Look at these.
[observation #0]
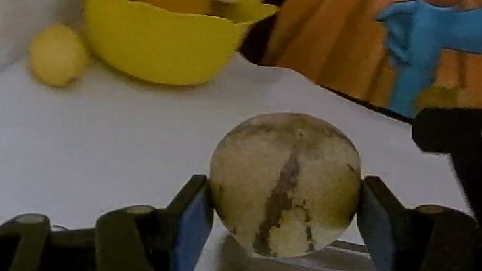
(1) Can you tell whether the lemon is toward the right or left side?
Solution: left
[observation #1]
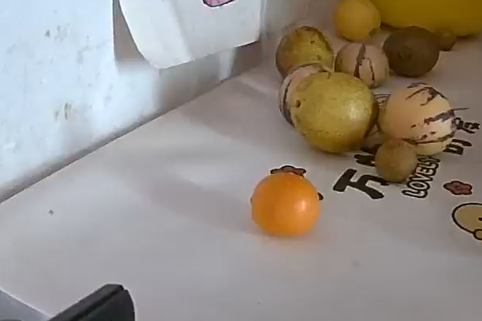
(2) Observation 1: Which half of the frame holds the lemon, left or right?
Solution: right
